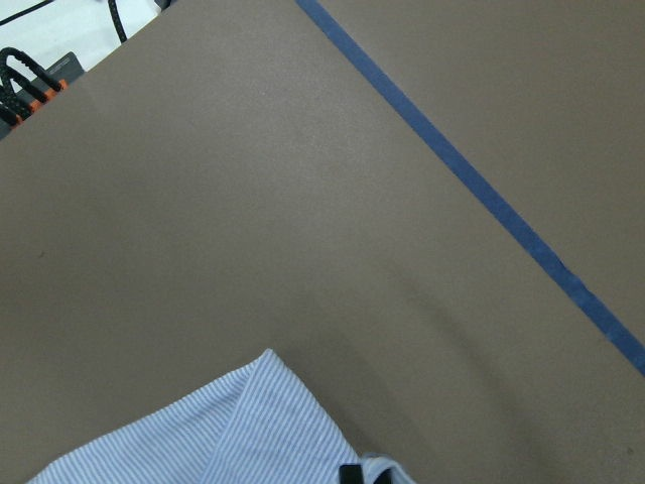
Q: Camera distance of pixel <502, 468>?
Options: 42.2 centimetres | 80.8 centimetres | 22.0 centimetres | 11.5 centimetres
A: 22.0 centimetres
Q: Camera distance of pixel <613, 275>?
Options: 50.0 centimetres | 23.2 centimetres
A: 23.2 centimetres
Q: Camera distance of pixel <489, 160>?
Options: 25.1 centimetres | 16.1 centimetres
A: 25.1 centimetres
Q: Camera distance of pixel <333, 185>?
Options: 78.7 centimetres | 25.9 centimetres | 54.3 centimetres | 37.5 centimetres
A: 25.9 centimetres
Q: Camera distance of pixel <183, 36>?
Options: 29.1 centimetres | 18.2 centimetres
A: 29.1 centimetres
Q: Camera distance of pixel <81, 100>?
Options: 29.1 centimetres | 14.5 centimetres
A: 29.1 centimetres
